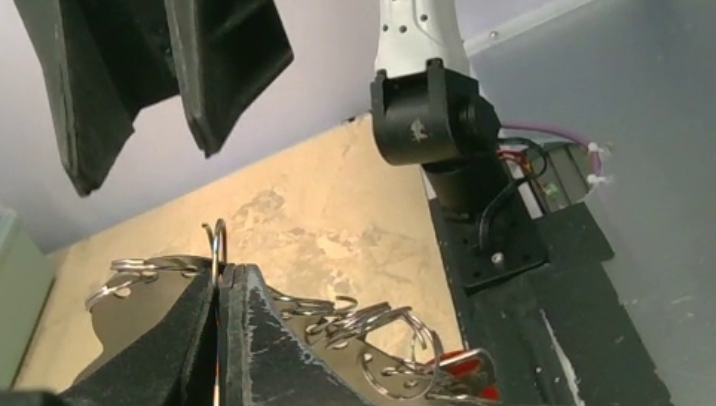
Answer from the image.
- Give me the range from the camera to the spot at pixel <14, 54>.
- Depth: 0.769 meters.
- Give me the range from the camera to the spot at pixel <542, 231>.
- Depth: 0.546 meters.
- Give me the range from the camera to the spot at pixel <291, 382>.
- Depth: 0.083 meters.
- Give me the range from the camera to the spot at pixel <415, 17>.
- Depth: 0.498 meters.
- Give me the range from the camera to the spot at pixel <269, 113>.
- Depth: 0.856 meters.
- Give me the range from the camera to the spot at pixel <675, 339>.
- Depth: 0.437 meters.
